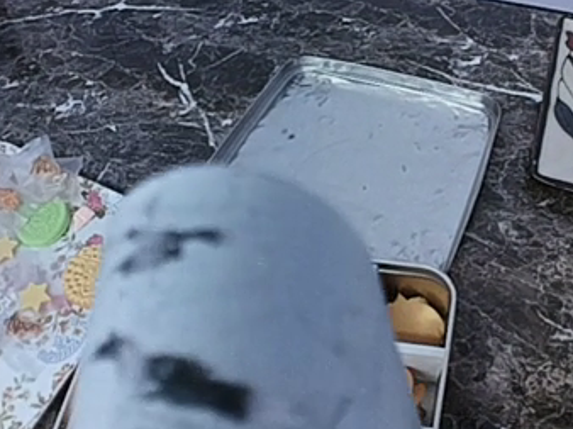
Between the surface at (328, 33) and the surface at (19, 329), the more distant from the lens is the surface at (328, 33).
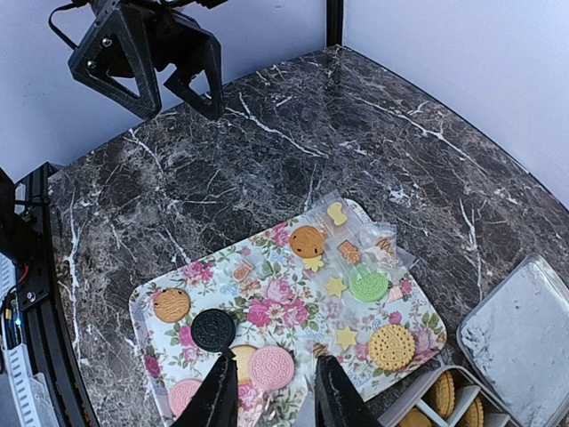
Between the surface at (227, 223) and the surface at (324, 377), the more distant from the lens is the surface at (227, 223).
